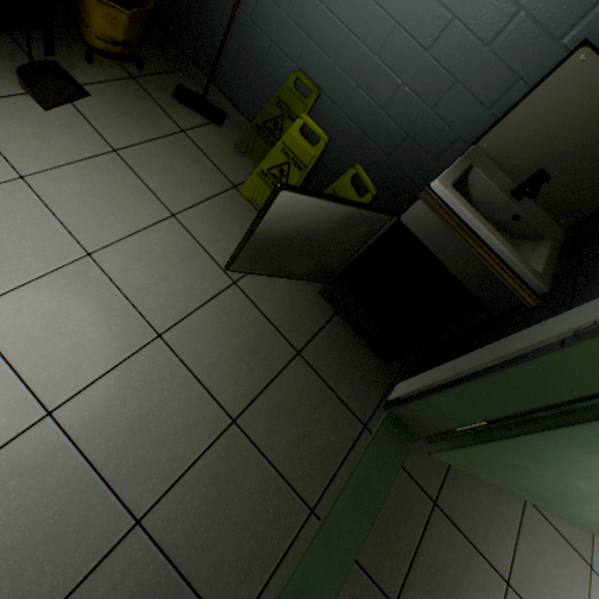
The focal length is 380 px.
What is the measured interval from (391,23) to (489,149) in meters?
0.77

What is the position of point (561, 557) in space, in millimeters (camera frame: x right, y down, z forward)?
(1420, 1403, 2235)

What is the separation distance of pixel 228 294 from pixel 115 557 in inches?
45.2

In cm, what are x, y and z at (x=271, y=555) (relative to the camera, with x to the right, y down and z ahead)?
(-11, 99, 152)

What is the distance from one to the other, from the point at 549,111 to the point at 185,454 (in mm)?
2092

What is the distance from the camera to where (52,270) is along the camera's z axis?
1578mm

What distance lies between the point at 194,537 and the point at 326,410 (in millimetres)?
797

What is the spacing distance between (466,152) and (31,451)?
2.12 m

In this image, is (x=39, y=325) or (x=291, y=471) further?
(x=291, y=471)

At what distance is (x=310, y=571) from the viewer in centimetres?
153

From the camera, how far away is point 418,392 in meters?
1.97

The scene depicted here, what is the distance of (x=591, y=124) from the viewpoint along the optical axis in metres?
1.61

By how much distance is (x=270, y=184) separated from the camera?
2.21m

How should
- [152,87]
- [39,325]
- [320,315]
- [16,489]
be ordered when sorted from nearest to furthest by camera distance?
[16,489], [39,325], [320,315], [152,87]

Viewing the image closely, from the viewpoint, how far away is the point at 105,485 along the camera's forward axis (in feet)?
4.41

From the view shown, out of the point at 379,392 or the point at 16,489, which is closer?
the point at 16,489

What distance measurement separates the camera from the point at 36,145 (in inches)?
71.0

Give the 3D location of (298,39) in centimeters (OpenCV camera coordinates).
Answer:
(-1, -148, 210)

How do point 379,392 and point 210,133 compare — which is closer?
point 379,392

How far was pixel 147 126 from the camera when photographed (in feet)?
7.29

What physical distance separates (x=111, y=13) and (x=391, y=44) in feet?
5.10

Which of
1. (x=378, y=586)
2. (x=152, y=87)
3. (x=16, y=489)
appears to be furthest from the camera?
(x=152, y=87)

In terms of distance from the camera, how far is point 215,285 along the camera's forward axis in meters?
1.94
